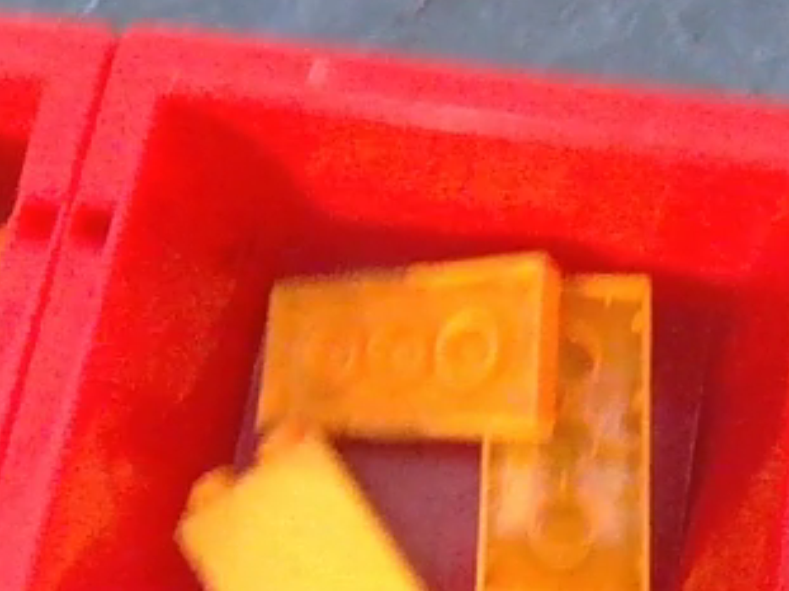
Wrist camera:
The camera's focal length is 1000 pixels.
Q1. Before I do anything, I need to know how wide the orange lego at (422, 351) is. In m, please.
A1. roughly 0.033 meters

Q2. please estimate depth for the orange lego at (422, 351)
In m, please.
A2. roughly 0.190 meters

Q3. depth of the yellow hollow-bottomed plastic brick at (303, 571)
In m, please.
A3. roughly 0.179 meters

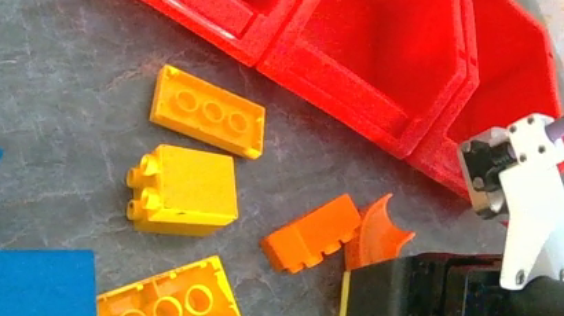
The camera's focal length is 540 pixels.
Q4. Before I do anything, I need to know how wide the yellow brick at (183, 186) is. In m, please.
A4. roughly 0.050 meters

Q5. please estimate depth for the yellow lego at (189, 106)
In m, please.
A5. roughly 0.290 meters

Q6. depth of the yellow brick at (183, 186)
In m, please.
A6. roughly 0.242 meters

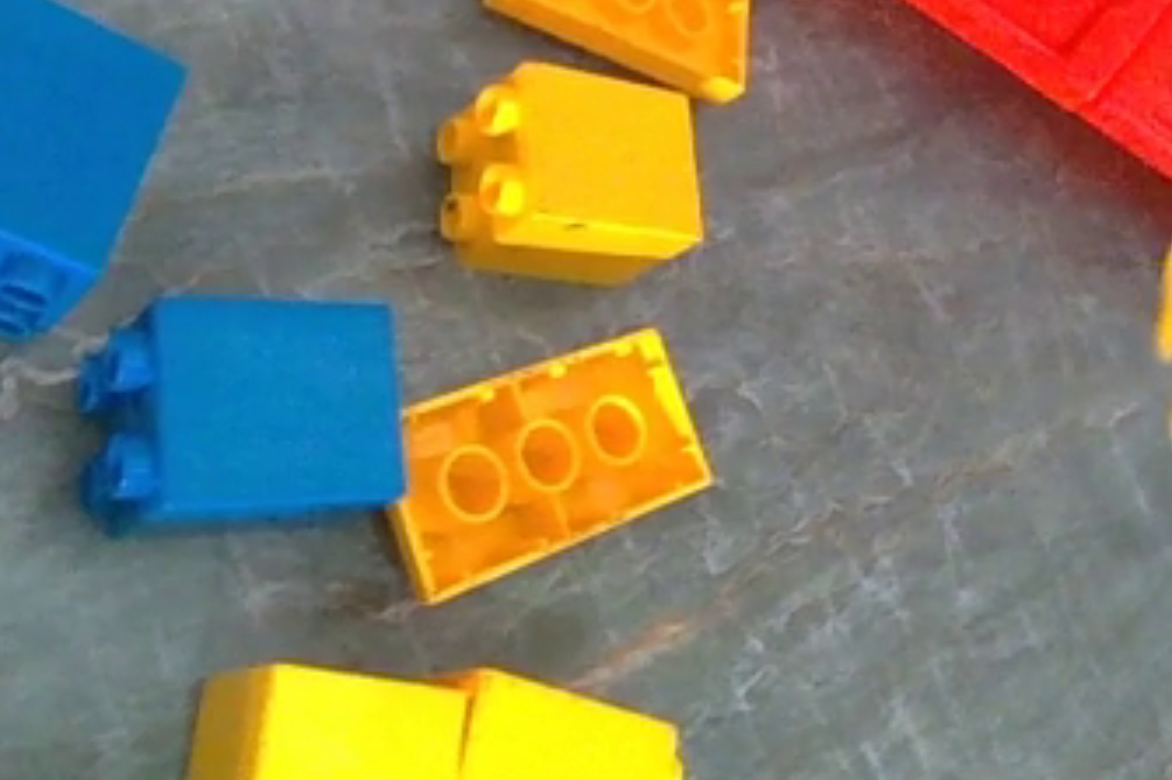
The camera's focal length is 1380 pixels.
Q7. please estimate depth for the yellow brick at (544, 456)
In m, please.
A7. roughly 0.249 meters

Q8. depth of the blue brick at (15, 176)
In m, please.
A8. roughly 0.197 meters

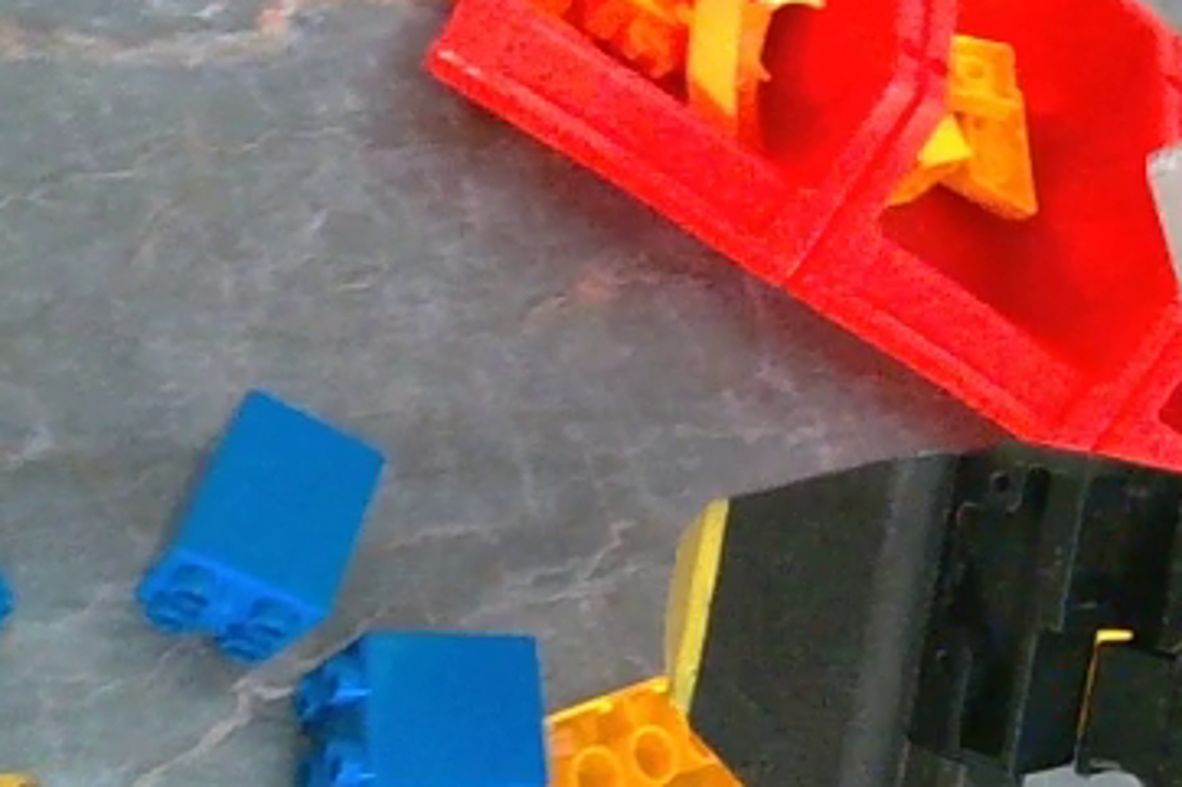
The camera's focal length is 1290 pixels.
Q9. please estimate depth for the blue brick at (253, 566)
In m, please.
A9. roughly 0.245 meters

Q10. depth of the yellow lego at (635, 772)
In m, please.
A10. roughly 0.284 meters

